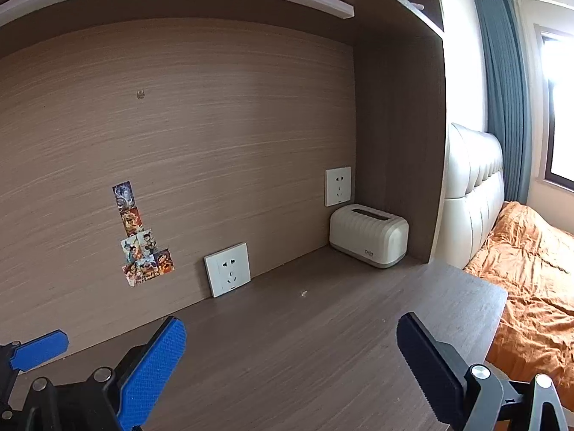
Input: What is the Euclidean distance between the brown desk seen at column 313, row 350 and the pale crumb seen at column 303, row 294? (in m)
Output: About 0.137 metres.
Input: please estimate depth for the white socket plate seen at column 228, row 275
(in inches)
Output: About 18.7 inches.
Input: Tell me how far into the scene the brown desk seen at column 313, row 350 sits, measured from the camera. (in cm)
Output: About 35.3 centimetres.
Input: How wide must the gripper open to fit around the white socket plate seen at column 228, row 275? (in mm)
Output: About 85 millimetres.
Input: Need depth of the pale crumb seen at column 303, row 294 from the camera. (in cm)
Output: About 47.6 centimetres.
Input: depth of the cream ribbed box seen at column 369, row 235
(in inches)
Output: About 20.7 inches.
